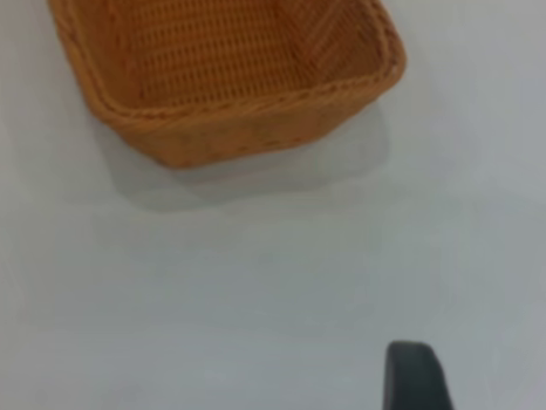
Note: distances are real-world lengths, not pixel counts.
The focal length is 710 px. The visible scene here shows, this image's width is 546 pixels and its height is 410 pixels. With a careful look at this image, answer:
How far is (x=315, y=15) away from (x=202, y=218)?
17.5cm

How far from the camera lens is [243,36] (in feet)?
1.824

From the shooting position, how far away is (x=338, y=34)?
0.504 metres

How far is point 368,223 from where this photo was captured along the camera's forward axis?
489 mm

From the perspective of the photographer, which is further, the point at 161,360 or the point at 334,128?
the point at 334,128

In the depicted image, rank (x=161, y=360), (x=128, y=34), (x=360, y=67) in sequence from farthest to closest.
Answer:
(x=128, y=34) > (x=360, y=67) > (x=161, y=360)

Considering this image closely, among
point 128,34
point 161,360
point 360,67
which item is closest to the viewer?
point 161,360

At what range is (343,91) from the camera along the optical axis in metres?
0.437

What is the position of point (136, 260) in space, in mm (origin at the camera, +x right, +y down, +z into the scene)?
(-89, 36, 462)

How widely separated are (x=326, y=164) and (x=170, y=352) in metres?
0.174

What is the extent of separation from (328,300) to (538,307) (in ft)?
0.449

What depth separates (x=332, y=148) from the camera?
51.8 centimetres

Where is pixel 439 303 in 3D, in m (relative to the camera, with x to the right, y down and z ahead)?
(0.108, 0.064, 0.462)

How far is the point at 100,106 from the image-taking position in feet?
1.326

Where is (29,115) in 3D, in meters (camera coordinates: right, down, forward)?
(-0.172, -0.063, 0.508)

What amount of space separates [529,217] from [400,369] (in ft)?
1.375

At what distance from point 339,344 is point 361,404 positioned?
38 millimetres

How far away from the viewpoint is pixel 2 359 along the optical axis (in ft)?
1.390

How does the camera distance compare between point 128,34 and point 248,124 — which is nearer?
point 248,124

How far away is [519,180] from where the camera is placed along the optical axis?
51.5 centimetres

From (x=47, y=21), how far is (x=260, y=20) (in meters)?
0.163

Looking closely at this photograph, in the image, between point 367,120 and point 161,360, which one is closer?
point 161,360

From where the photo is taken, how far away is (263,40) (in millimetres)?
556
